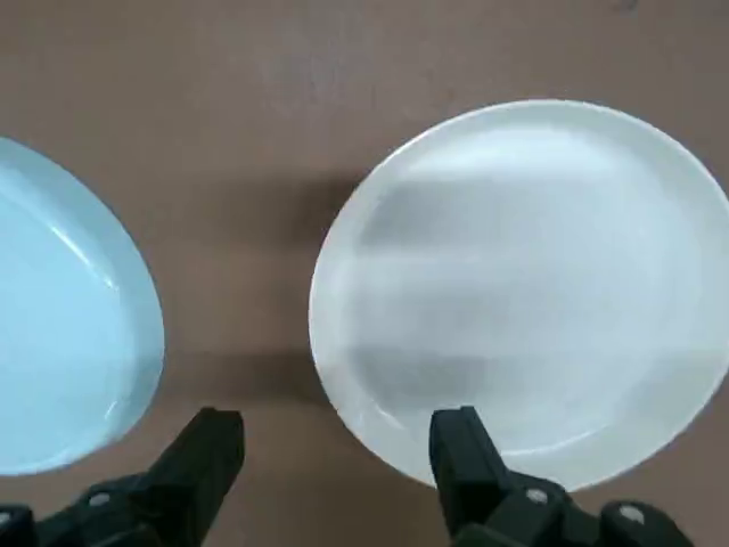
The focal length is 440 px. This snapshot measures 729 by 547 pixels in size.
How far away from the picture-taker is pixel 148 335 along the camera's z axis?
21.3cm

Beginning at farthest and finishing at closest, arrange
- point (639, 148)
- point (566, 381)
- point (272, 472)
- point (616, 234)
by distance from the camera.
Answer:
point (272, 472)
point (566, 381)
point (616, 234)
point (639, 148)

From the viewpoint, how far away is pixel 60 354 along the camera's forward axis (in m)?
0.20

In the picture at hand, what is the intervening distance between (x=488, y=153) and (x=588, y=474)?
6.25 inches

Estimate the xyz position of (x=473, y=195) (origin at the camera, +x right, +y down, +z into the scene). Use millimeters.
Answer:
(45, -36, 190)

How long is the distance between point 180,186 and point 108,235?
0.129 feet

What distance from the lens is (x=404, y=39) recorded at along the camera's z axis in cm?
17.7

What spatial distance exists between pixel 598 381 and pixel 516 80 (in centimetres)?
14.4

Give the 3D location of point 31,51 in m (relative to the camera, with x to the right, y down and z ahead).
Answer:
(-0.142, -0.096, 0.185)

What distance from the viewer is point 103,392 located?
0.21 metres

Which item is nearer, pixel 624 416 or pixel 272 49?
pixel 272 49

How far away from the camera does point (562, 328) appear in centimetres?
20.7

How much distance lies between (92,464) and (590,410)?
27.1 centimetres

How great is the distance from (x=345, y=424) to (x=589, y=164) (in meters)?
0.16

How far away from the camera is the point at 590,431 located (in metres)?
0.21

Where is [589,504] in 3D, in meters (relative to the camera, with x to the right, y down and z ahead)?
(0.121, 0.124, 0.239)

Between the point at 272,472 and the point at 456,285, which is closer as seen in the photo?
the point at 456,285

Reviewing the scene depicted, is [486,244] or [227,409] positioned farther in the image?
[227,409]

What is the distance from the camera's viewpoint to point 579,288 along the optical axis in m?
0.20

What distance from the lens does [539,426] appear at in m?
0.22

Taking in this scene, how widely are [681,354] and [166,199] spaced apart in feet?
0.80

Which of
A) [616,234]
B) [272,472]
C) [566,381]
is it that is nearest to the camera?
[616,234]

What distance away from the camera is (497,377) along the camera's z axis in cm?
21.5
